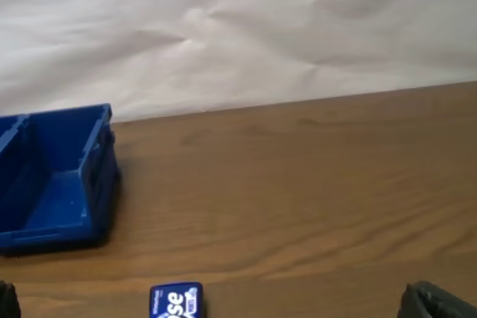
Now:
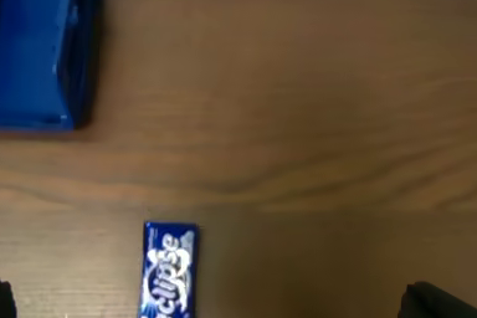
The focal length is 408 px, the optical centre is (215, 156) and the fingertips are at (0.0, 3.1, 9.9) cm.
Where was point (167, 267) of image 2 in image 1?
out of view
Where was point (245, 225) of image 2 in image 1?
[251, 292]
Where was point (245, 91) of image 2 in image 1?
[238, 205]
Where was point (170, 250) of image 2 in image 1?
[176, 303]
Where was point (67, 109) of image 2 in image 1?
[88, 210]
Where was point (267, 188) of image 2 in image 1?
[268, 262]
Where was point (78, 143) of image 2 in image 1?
[96, 257]
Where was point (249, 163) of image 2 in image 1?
[248, 248]
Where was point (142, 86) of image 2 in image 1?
[152, 215]
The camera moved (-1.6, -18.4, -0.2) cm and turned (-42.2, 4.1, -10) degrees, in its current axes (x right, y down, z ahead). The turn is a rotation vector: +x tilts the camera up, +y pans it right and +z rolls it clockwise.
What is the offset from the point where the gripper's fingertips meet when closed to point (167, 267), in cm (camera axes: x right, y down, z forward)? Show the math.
Match in image 1: out of view, so can't triangulate
Estimated depth: about 27.4 cm
Right of the camera = (x - centre x) * depth / focal length = (167 - 215) * 27.4 / 408 = -3.2 cm
Down from the camera = (y - centre y) * depth / focal length = (267 - 156) * 27.4 / 408 = 7.5 cm
Offset = (right, down, depth) - fingertips = (-3.2, 7.5, 27.4) - (0.0, 3.1, 9.9) = (-3.2, 4.4, 17.5) cm
Between the fingers? no
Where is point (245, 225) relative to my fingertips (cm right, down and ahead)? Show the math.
Match in image 1: (251, 292)
Lens distortion: small
With the camera's turn undone = (251, 292) rotated by (42.2, -4.1, 10) degrees = (224, -20)
Disparity in y = -20 - 225 = -245 px
Pixels from centre = -20 - 156 = -176 px
Depth = (focal length * move down - pixels from centre * move ahead) / disparity = (408 * (-18.4) - (-176) * (-0.2)) / (-245) = (-7507.2 - 35.2) / (-245) = -7542.4 / (-245) = 30.8 cm
Right of the camera = (x - centre x) * depth / focal length = (245 - 215) * 30.8 / 408 = 2.3 cm
Down from the camera = (y - centre y) * depth / focal length = (225 - 156) * 30.8 / 408 = 5.2 cm
Offset = (right, down, depth) - fingertips = (2.3, 5.2, 30.8) - (0.0, 3.1, 9.9) = (2.3, 2.1, 20.9) cm
Between the fingers? no
